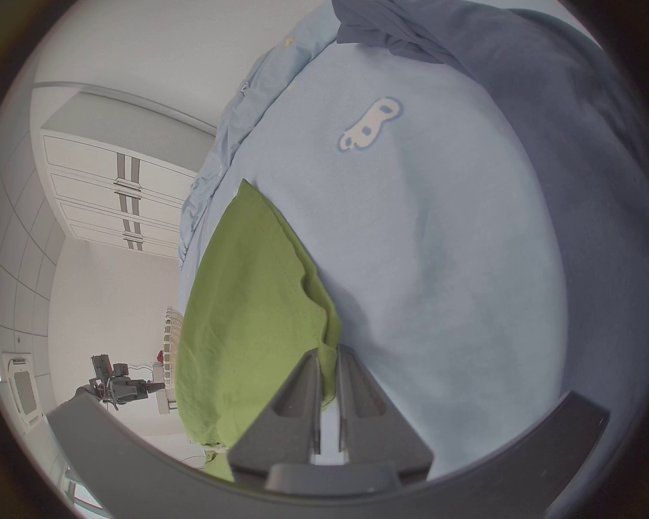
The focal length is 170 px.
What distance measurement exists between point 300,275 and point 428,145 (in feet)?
0.340

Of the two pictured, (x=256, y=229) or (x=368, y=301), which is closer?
(x=368, y=301)

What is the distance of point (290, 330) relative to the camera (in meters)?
0.110

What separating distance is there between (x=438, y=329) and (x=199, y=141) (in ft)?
5.425

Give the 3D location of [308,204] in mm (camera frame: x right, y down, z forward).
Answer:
(-11, -41, 127)

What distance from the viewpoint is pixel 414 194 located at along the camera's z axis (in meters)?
0.074

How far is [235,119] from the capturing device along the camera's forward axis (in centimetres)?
34.5

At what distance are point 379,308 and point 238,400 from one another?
173mm

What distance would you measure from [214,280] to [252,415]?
14.9 cm

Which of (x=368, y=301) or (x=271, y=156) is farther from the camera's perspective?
(x=271, y=156)

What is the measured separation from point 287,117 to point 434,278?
0.271 metres

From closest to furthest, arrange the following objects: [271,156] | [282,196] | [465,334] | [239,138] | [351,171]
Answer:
[465,334] → [351,171] → [282,196] → [271,156] → [239,138]

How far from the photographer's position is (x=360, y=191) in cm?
9.6

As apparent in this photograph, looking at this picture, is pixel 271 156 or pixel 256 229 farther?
pixel 271 156

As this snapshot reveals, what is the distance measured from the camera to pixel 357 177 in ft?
0.327

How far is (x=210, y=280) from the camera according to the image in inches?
7.41

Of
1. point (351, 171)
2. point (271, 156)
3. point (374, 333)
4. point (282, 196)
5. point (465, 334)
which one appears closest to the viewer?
point (465, 334)

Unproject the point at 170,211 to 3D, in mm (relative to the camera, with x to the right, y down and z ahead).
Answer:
(-1297, -412, 1163)

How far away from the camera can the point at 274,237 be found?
5.47 inches

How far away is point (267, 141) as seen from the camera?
0.231 m

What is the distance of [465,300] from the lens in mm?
54

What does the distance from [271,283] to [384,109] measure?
0.494 ft

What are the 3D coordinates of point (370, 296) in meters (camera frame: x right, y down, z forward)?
(0.022, 0.017, 0.081)
